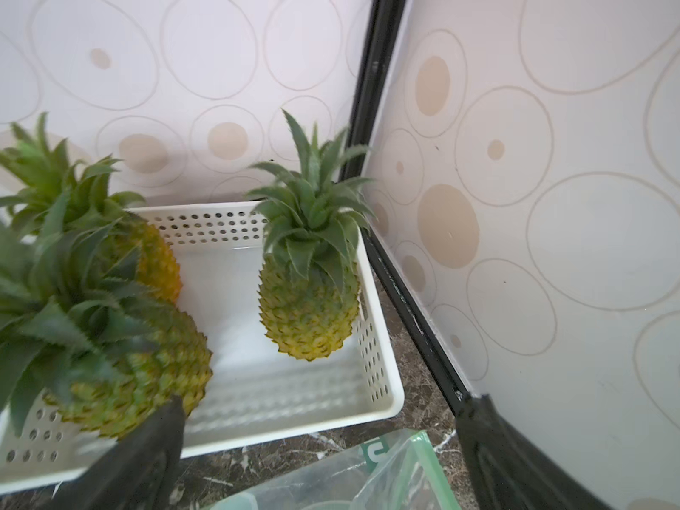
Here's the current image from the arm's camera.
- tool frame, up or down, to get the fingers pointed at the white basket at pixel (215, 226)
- Down
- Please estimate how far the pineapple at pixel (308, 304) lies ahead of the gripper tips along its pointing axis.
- Around 13.7cm
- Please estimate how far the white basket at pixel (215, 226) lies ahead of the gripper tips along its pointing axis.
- Around 29.9cm
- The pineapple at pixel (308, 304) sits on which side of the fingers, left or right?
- Left
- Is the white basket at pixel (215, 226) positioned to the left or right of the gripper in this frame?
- Left
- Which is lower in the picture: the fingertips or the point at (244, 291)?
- The fingertips
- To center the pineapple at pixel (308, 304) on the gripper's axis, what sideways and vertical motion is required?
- 1.2cm to the left, 5.7cm down
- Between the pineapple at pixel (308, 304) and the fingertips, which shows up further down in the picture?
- The fingertips
